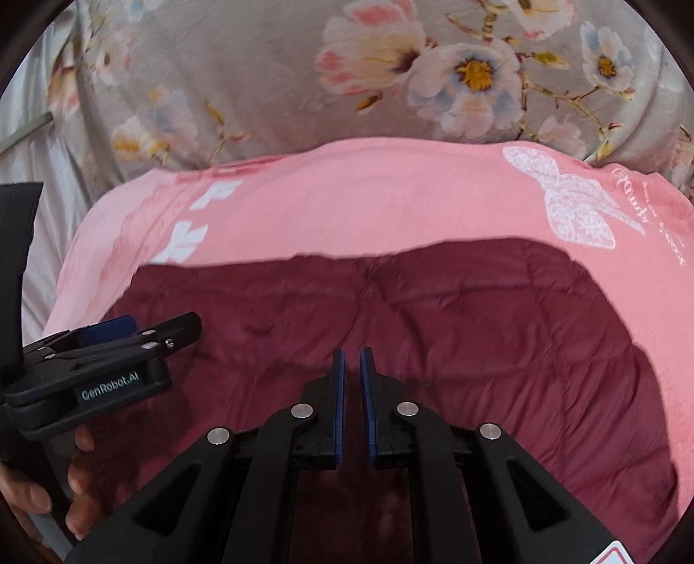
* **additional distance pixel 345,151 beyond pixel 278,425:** 35.2 centimeters.
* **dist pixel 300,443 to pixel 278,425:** 0.8 centimeters.
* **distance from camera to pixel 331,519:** 9.2 centimeters.
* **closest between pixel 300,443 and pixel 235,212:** Pixel 300,443.
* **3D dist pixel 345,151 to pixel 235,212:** 21.1 centimeters.
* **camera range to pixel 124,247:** 35.8 centimeters.
